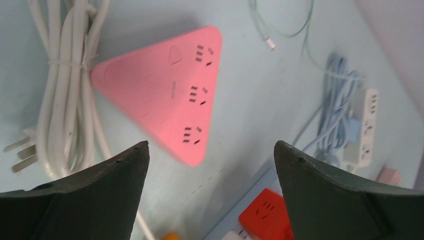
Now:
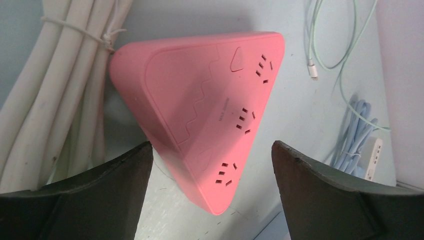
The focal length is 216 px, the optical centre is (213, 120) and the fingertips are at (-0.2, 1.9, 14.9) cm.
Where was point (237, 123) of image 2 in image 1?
[190, 98]
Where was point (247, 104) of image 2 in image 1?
[195, 83]
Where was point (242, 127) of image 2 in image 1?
[196, 100]
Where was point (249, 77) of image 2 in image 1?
[190, 64]
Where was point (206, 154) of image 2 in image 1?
[167, 122]
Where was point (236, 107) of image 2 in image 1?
[184, 87]
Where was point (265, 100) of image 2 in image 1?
[214, 77]
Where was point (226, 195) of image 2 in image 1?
[198, 151]
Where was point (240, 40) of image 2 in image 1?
[174, 40]
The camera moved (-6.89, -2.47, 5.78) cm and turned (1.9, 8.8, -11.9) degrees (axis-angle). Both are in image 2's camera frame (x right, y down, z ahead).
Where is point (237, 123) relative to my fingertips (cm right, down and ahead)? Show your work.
In image 1: (190, 98)
Lens distortion: small
Without the rotation = (190, 98) rotated by (-1.9, -8.8, 11.9) degrees = (160, 97)
Shift in x = 160 - 237 = -77 px
Pixels from centre = 160 - 213 = -53 px
Depth = (focal length · move right - pixels from centre · move ahead) / shift = (216 · (-6.89) - (-53) · 5.78) / (-77) = (-1488.24 - (-306.34)) / (-77) = -1181.9 / (-77) = 15.3 cm
Right of the camera = (x - centre x) · depth / focal length = (237 - 213) · 15.3 / 216 = 1.7 cm
Down from the camera = (y - centre y) · depth / focal length = (123 - 120) · 15.3 / 216 = 0.2 cm
Offset = (right, down, depth) - fingertips = (1.7, 0.2, 15.3) - (-0.2, 1.9, 14.9) = (1.9, -1.7, 0.4) cm
Between the fingers? no
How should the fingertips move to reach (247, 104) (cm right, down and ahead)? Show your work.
In image 1: (195, 83)
Lens distortion: small
Without the rotation = (195, 83) rotated by (-1.9, -8.8, 11.9) degrees = (169, 83)
Shift in x = 169 - 247 = -78 px
Pixels from centre = 169 - 213 = -44 px
Depth = (focal length · move right - pixels from centre · move ahead) / shift = (216 · (-6.89) - (-44) · 5.78) / (-78) = (-1488.24 - (-254.32)) / (-78) = -1233.92 / (-78) = 15.8 cm
Right of the camera = (x - centre x) · depth / focal length = (247 - 213) · 15.8 / 216 = 2.5 cm
Down from the camera = (y - centre y) · depth / focal length = (104 - 120) · 15.8 / 216 = -1.2 cm
Offset = (right, down, depth) - fingertips = (2.5, -1.2, 15.8) - (-0.2, 1.9, 14.9) = (2.7, -3.1, 0.9) cm
Between the fingers? no
